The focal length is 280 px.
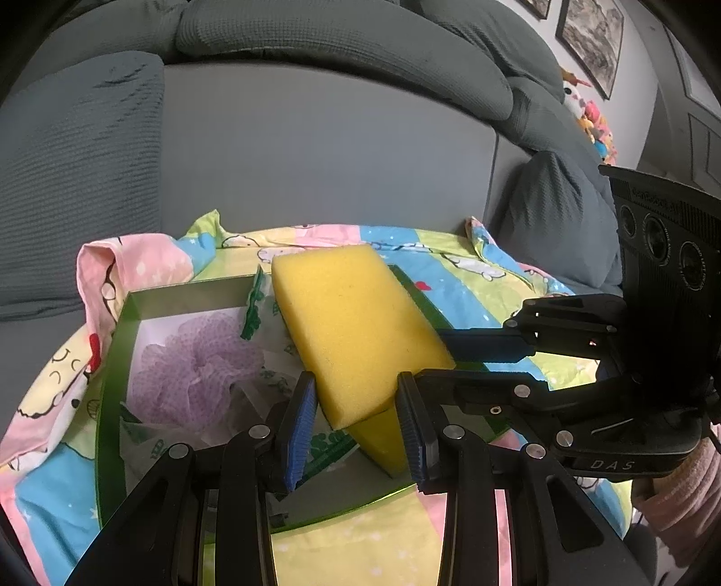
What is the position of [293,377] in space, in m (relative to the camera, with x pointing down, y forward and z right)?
(0.050, 0.188, -0.045)

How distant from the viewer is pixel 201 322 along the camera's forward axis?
21.0cm

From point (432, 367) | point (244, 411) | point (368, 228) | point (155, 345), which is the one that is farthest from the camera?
point (368, 228)

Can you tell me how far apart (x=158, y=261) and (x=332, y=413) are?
10.45 inches

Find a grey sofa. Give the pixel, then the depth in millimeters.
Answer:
[315, 149], 430 millimeters

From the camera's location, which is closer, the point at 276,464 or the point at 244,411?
the point at 276,464

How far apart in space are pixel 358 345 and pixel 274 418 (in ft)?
0.16

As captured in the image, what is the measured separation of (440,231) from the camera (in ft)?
2.00

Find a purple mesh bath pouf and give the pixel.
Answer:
(194, 365)

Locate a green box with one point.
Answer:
(112, 360)

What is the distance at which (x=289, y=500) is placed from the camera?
15.1cm

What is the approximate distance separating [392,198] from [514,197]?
1.151ft

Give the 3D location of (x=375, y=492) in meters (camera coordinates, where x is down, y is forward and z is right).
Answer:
(0.135, 0.171, 0.013)

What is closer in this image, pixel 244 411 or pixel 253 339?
pixel 244 411

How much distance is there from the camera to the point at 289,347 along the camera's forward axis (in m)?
0.23

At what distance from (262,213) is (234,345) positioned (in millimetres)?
336

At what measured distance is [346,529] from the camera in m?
0.15

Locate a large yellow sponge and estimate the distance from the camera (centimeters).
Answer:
(355, 328), 12.6 centimeters

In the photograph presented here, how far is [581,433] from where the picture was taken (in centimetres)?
6.7

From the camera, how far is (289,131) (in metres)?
0.40

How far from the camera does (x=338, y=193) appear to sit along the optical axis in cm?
48.8
